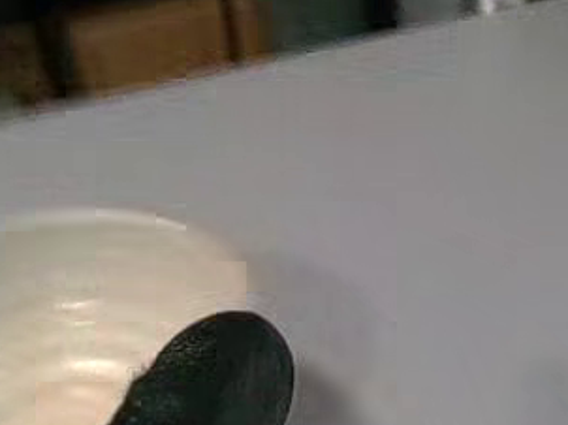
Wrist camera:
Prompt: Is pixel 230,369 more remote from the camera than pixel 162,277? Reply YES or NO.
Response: NO

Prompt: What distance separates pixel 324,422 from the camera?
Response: 288 millimeters

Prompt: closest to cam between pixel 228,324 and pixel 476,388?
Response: Pixel 228,324

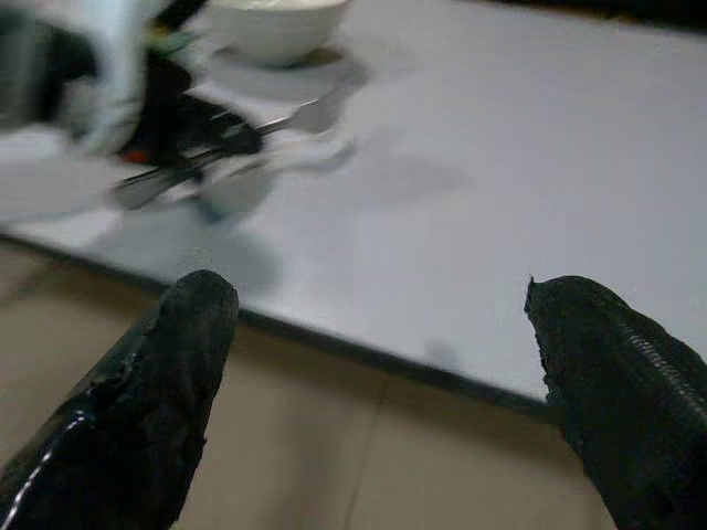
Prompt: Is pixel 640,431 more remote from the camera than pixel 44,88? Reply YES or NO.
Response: NO

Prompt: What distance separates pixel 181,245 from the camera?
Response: 246 millimeters

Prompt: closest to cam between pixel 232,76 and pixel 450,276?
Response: Pixel 450,276

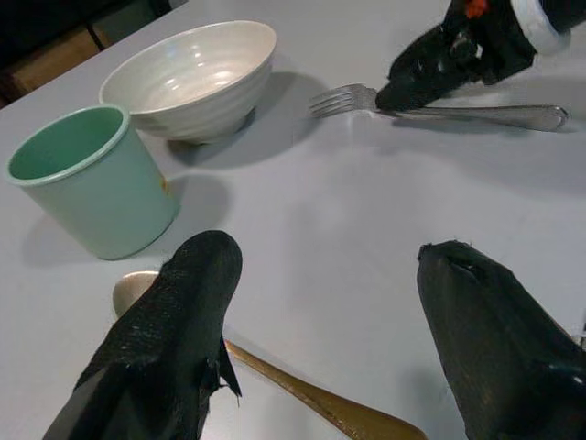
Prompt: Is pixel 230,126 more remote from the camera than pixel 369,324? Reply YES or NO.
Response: YES

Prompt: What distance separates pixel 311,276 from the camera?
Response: 223 millimeters

